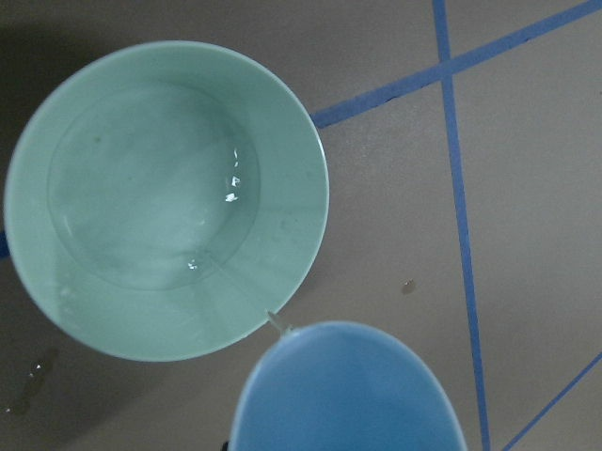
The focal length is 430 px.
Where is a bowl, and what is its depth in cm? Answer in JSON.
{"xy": [166, 197], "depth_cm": 19.9}
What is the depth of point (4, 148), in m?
0.166
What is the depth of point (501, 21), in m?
0.286
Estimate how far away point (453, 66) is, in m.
0.274
